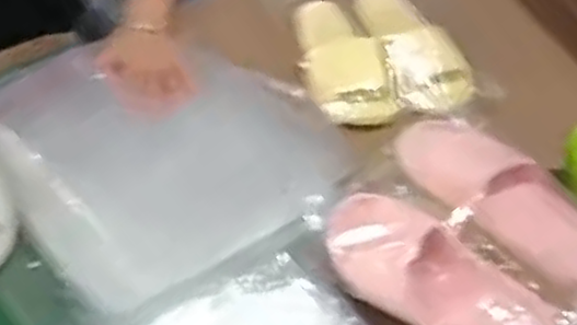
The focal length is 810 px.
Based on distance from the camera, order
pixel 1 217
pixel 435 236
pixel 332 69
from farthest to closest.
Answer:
pixel 332 69
pixel 1 217
pixel 435 236

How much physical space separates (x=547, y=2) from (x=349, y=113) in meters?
0.395

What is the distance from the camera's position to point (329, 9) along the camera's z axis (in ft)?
3.671

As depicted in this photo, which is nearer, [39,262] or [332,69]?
[39,262]

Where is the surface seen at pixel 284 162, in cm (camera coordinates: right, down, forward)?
(-0.5, 0.0, 102.1)

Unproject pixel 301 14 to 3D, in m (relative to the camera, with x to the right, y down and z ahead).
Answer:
(0.018, -0.206, 1.129)

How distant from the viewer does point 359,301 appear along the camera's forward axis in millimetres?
842

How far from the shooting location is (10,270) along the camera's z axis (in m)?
0.867

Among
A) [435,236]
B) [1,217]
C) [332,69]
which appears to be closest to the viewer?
[435,236]

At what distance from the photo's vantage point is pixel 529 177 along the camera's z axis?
86.8cm

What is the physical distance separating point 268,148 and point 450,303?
1.123 ft

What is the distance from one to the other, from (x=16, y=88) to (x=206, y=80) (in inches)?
9.92

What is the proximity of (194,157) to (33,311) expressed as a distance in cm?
30.4

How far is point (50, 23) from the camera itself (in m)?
1.241

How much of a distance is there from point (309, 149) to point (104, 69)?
0.953ft

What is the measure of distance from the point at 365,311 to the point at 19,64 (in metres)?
0.566

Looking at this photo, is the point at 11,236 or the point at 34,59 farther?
the point at 34,59

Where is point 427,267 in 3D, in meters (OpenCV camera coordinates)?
(0.137, 0.103, 0.792)

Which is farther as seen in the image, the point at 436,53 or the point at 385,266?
the point at 436,53

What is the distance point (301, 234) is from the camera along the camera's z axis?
88.4cm

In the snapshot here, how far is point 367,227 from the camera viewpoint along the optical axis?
0.829 m

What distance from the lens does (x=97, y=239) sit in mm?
874

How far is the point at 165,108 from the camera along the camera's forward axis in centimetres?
105.5
